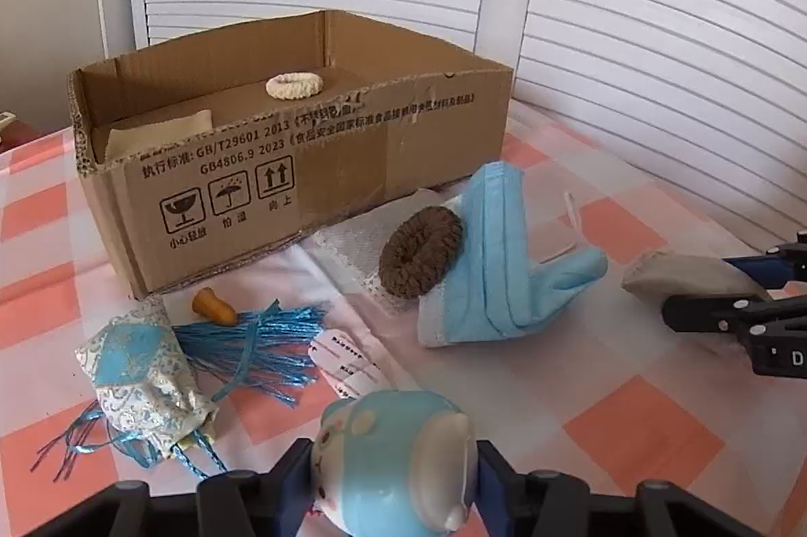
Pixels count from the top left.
Question: If a robot cleared objects in order of distance from the camera, farthest first, would the light blue round toy be cleared before the brown scrunchie?
1: no
2: yes
Answer: 1

Question: Suppose the brown scrunchie and the light blue round toy were shifted, keeping their distances from the camera, so it looked straight through both. Which would be at the back, the light blue round toy or the brown scrunchie?
1: the light blue round toy
2: the brown scrunchie
Answer: 2

